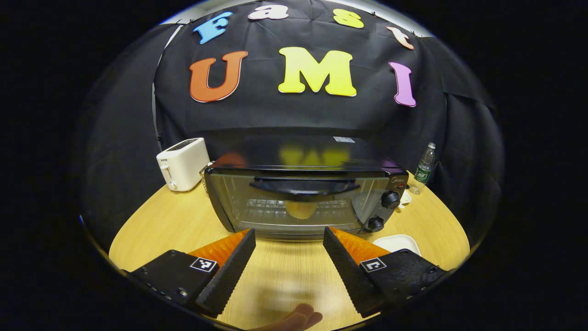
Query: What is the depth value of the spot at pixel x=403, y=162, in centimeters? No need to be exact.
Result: 61 cm
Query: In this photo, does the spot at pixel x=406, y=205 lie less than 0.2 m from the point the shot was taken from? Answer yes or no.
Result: no
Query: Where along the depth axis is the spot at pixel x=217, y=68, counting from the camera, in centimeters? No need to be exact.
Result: 44 cm
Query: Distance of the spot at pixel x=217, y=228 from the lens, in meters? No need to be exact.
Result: 0.29 m
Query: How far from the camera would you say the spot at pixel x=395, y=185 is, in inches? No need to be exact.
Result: 7 in
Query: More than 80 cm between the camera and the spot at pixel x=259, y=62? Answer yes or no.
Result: no
